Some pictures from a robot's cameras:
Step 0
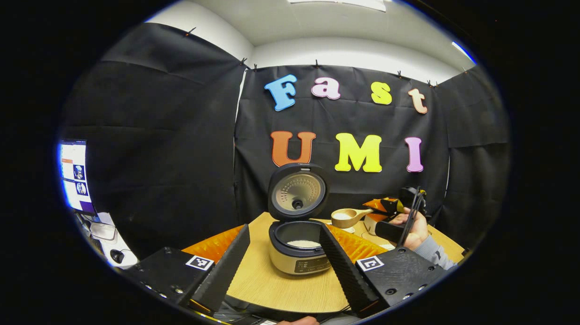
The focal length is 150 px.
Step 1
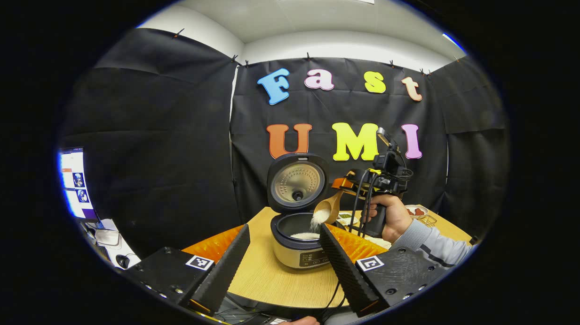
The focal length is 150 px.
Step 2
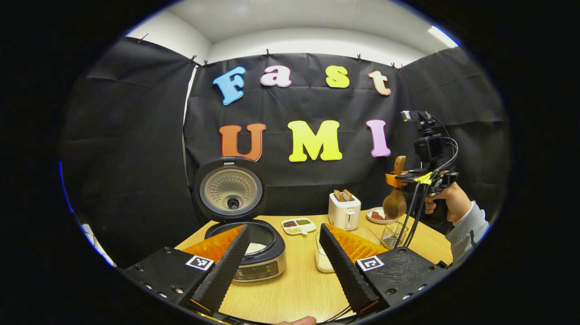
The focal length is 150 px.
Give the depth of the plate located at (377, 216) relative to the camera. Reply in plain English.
63.4 centimetres.
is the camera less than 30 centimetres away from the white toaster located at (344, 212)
no
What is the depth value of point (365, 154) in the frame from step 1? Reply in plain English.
It's roughly 90.6 centimetres from the lens.
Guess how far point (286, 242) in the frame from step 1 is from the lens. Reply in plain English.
The camera is 35.2 centimetres from point (286, 242) in the frame from step 1.
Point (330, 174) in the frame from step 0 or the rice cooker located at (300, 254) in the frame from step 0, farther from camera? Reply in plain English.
It would be point (330, 174) in the frame from step 0.
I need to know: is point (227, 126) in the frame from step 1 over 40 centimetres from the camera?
yes
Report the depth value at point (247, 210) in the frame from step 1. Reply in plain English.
That's 103.7 centimetres.
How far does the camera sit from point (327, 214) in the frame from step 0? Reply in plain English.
About 90.5 centimetres from the camera.
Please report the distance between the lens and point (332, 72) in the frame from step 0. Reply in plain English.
Roughly 93.6 centimetres.
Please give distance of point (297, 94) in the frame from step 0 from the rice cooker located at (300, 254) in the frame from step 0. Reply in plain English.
Just about 106.9 centimetres.
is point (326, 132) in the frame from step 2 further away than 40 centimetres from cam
yes
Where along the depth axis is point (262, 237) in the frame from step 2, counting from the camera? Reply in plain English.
The depth is 42.0 centimetres.
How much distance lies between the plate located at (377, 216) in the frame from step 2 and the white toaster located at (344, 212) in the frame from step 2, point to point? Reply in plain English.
About 25.5 centimetres apart.
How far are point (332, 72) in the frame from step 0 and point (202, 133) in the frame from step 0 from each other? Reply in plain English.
Roughly 105.9 centimetres.
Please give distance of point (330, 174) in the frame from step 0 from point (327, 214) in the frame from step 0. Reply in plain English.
It's about 30.8 centimetres.
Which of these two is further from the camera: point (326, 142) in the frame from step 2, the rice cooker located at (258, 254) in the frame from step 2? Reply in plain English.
It's point (326, 142) in the frame from step 2.
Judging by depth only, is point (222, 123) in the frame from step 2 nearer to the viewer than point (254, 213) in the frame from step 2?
no
